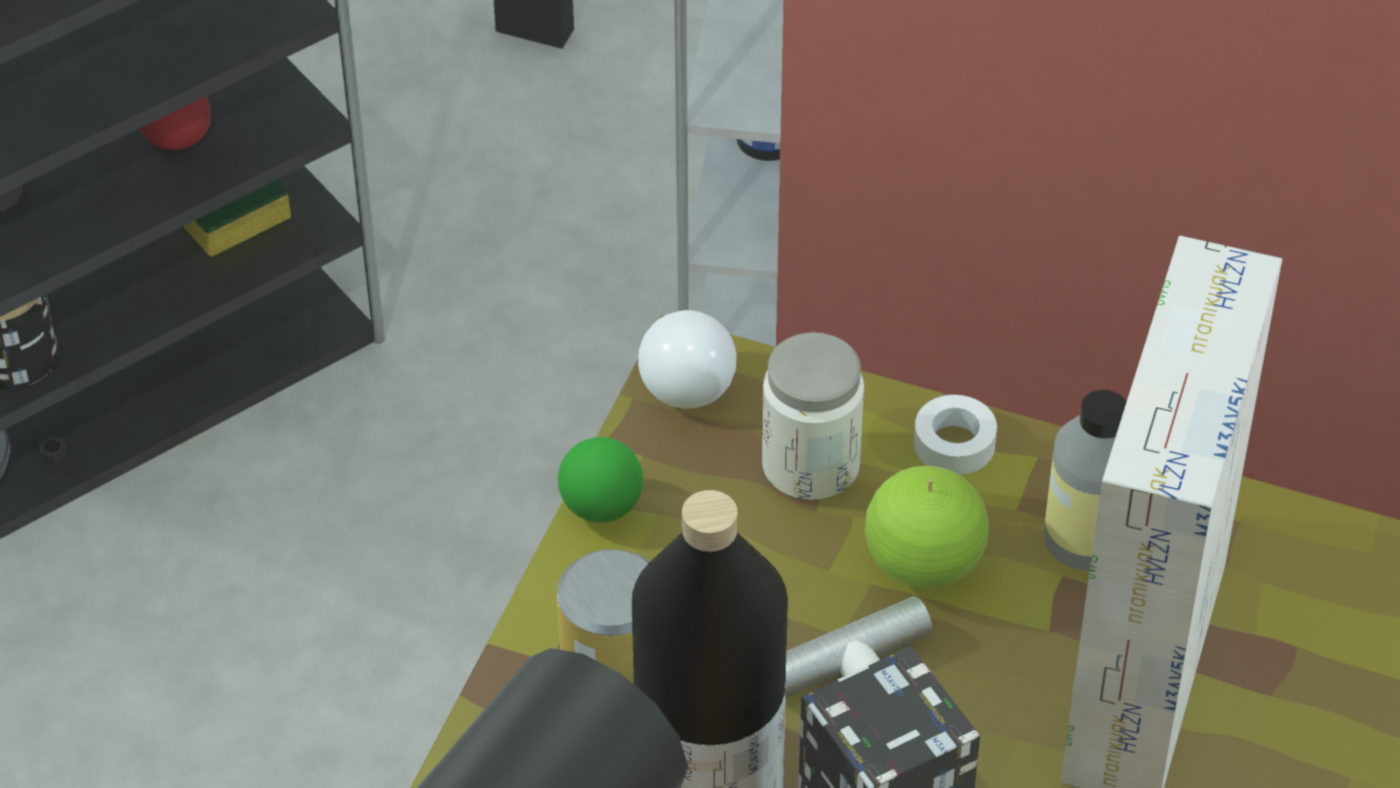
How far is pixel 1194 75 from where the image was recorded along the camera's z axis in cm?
235.1

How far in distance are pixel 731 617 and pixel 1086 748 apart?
0.311 metres

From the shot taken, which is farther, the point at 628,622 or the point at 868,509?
the point at 868,509

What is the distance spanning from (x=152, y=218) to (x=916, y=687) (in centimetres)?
157.5

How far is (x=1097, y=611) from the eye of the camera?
1913 millimetres

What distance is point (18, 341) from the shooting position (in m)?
3.216

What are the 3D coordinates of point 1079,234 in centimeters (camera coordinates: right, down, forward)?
(28.9, -12.1, 250.7)

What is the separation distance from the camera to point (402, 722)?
3.202 meters

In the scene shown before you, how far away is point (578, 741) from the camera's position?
1.586m

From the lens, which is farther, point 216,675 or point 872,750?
point 216,675

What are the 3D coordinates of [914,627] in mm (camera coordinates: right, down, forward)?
(137, 149, 2102)

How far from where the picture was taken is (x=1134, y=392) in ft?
6.142

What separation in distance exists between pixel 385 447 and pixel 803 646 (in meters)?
1.409

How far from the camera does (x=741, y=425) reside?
224.3 centimetres

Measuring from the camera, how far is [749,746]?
6.195 feet

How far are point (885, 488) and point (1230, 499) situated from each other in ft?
0.759

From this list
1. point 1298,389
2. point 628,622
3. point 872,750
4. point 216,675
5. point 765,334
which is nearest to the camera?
point 872,750

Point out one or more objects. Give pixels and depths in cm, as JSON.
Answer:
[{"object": "jar", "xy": [812, 416], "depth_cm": 213.4}]
